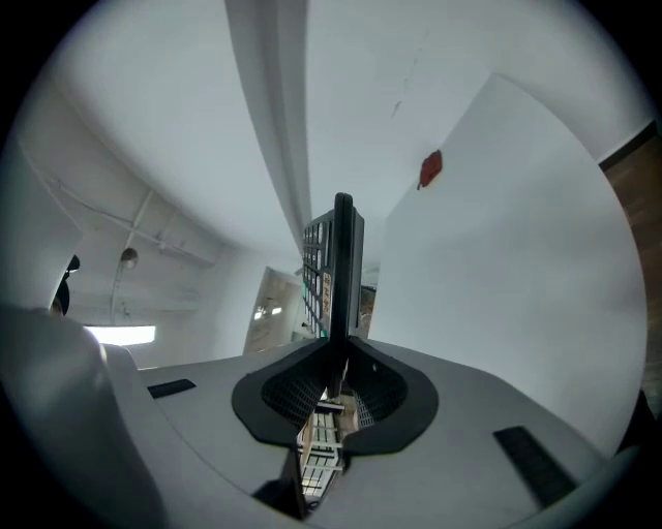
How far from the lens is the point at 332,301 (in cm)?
9.6

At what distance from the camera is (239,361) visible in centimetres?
6.3

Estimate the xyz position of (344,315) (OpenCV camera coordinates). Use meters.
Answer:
(0.007, 0.034, 0.095)

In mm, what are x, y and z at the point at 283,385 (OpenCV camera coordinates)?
(-24, 60, 62)

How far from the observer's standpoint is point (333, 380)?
0.311ft

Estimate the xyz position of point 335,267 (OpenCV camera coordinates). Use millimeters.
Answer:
(1, 3, 96)

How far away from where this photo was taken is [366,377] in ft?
0.256

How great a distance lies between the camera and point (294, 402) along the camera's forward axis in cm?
6.7

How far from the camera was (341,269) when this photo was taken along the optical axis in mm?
96

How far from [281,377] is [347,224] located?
91 millimetres

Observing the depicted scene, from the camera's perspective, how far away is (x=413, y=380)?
2.12 inches

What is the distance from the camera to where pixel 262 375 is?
0.057m

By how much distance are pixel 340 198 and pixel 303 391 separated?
0.390ft

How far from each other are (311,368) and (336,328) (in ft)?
0.095

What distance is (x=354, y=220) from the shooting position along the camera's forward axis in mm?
97

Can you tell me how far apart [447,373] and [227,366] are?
0.104 m

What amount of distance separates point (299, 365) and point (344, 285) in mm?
52

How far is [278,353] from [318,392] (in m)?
0.043
